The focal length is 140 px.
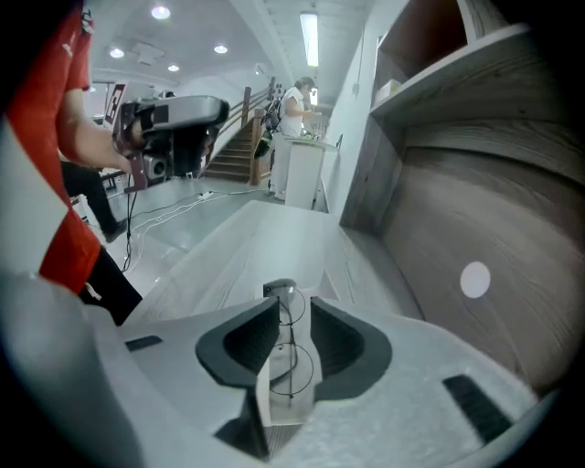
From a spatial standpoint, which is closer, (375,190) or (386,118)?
(386,118)

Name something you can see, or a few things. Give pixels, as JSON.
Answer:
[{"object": "case", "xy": [265, 393]}, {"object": "glasses", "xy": [292, 362]}]

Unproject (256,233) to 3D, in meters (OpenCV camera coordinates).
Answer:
(-0.095, 0.011, 0.337)

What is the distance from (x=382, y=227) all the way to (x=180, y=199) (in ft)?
7.99

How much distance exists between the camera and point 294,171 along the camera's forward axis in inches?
50.40

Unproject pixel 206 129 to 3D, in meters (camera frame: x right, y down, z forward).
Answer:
(-0.097, -0.110, 0.116)

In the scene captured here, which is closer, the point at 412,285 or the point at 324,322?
the point at 324,322

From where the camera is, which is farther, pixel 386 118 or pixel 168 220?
pixel 168 220

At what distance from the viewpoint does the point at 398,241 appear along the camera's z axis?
301mm

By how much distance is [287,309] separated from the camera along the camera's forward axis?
0.583 feet

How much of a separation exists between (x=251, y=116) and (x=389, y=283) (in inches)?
212.28

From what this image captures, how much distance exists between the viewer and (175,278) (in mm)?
187

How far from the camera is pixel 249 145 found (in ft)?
10.04

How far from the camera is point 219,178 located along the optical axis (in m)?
2.72

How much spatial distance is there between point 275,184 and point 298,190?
0.65 metres

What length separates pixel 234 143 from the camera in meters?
3.16

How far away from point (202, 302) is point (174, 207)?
2.05 m

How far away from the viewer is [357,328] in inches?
2.42
